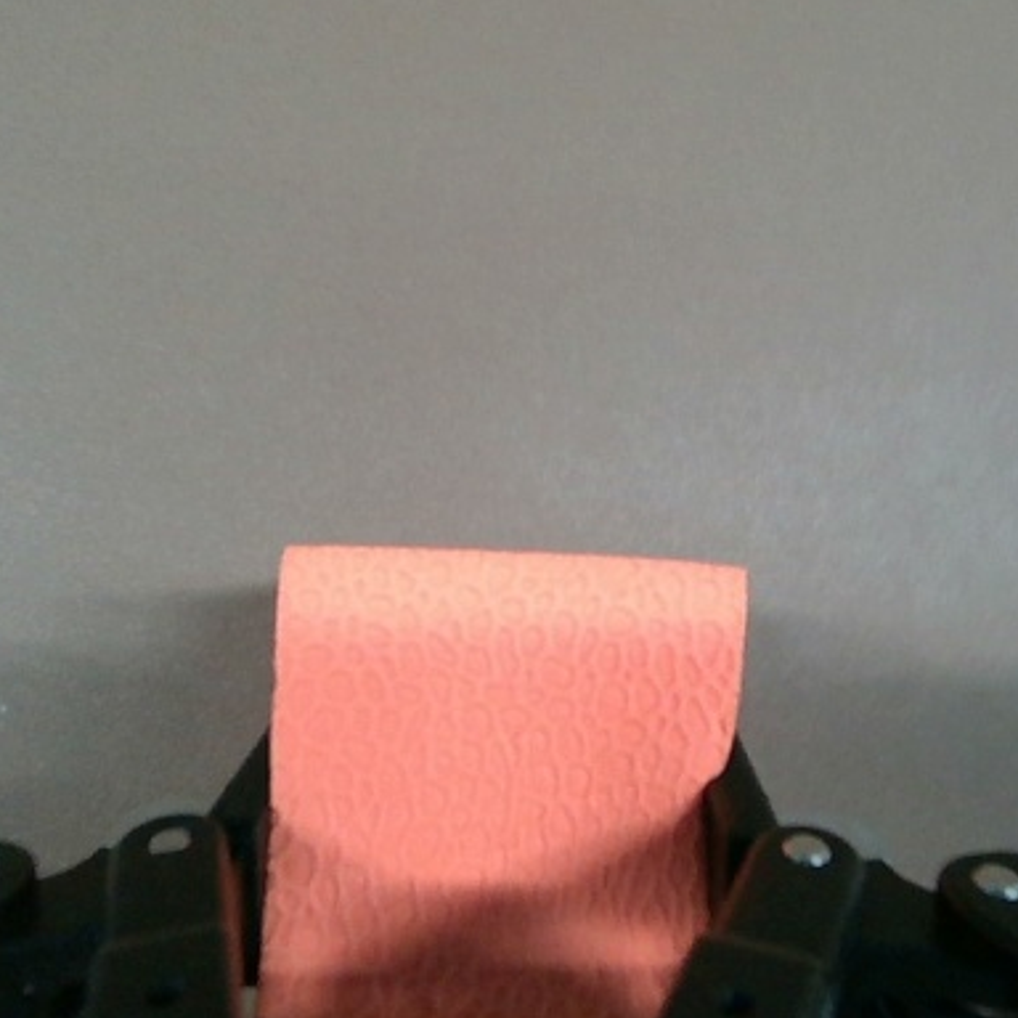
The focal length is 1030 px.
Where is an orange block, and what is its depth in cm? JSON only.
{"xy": [502, 730], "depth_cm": 12.8}
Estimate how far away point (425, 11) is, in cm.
21.3
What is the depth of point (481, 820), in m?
0.127
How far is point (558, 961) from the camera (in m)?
0.126
